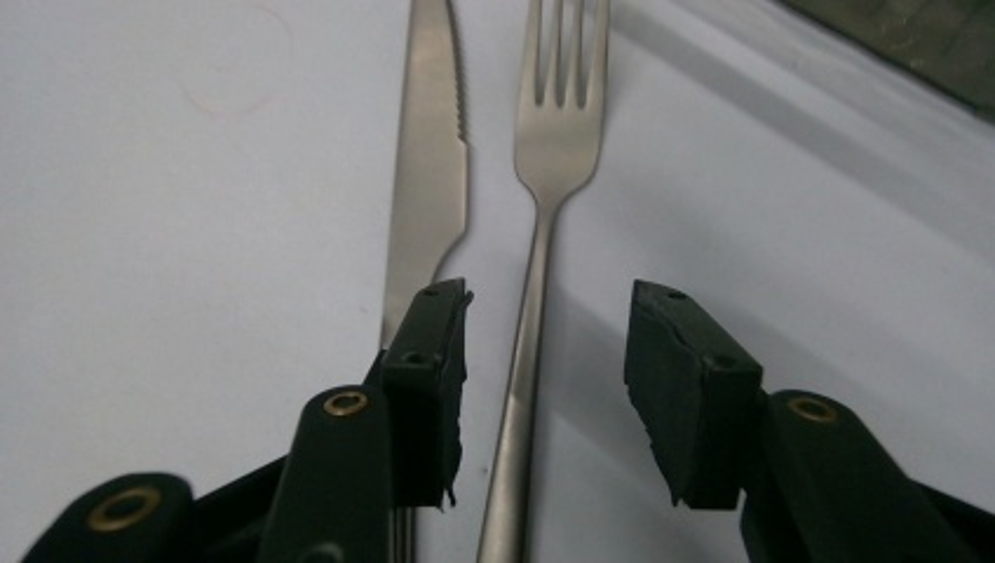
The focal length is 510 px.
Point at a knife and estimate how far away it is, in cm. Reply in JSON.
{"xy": [430, 172], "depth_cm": 14.4}
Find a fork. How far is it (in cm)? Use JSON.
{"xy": [562, 109], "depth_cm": 14.2}
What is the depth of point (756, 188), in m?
0.130
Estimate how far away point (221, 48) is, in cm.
16.4
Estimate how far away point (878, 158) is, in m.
0.127
